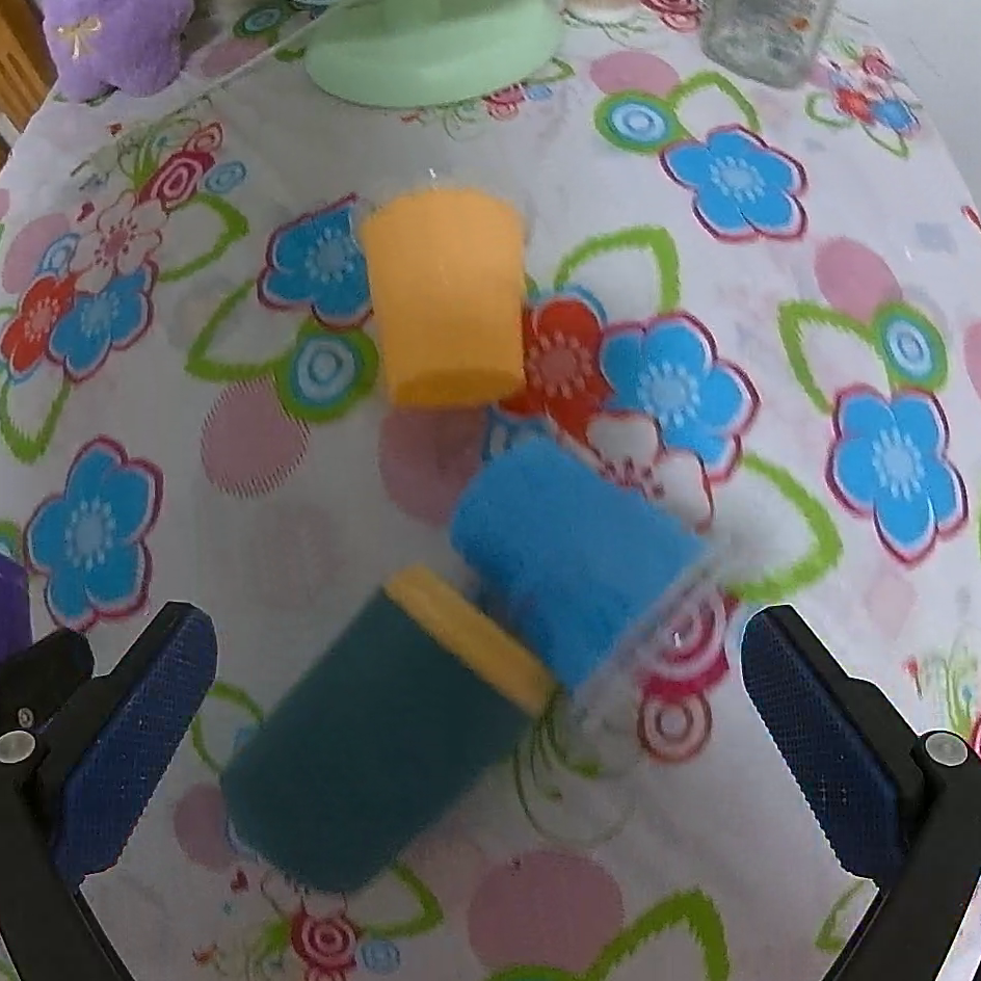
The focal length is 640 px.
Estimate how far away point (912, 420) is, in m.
0.251
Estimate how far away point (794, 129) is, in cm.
32.9
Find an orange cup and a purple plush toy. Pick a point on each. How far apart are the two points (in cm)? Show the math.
Orange cup: at (443, 249), depth ≈ 22.9 cm
Purple plush toy: at (114, 1), depth ≈ 32.2 cm
Difference in the image plane ≈ 33.7 cm
Depth difference = 32.2 - 22.9 = 9.3 cm
Straight-line distance = √(difference in the image plane² + depth difference²) = √(33.7² + 9.3²) = 35.0 cm
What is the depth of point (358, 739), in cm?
17.1
